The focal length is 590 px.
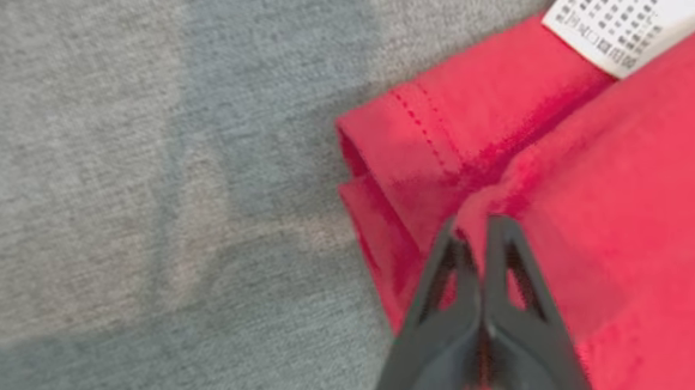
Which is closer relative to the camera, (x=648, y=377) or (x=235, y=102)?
(x=235, y=102)

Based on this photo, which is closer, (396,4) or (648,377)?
(396,4)

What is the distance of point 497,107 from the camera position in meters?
0.132

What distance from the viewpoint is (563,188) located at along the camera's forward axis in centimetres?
12.4

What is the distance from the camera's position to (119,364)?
13.9cm

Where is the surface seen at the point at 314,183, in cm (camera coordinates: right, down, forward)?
(-0.6, -0.3, 13.5)

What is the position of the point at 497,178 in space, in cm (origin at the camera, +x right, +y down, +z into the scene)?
(3.4, -0.4, 13.2)

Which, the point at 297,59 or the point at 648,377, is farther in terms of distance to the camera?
the point at 648,377

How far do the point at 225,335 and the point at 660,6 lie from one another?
0.415 feet

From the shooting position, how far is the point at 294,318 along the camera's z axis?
0.142 meters

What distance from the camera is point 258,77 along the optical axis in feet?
0.421

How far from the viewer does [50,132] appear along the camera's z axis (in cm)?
12.7

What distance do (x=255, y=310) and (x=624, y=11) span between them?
0.360 feet

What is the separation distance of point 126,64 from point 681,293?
0.464 ft

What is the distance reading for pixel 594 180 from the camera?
0.124 meters

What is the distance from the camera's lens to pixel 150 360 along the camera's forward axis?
0.140 metres

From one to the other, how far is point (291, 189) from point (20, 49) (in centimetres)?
5.5

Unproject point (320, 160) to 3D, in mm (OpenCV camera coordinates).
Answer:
(-5, -8, 134)

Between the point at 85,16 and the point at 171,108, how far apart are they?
2.2 centimetres

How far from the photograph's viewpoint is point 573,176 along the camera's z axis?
0.125 metres
